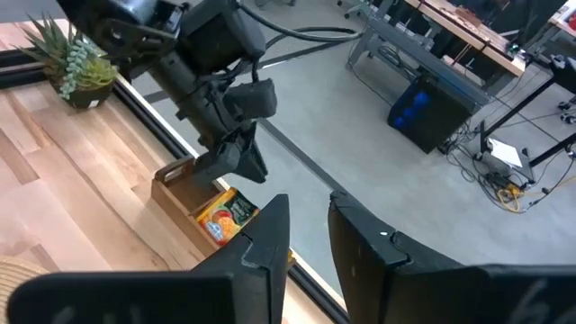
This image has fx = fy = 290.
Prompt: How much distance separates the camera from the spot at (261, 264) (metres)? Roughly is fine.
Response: ~0.06 metres

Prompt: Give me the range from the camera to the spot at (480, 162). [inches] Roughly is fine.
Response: ~107 inches

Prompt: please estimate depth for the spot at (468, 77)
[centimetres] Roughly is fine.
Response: ~240 centimetres

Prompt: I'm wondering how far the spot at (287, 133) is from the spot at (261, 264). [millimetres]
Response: ~1973 millimetres

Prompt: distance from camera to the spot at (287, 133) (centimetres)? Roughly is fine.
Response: ~202 centimetres

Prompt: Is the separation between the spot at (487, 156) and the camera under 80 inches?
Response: no

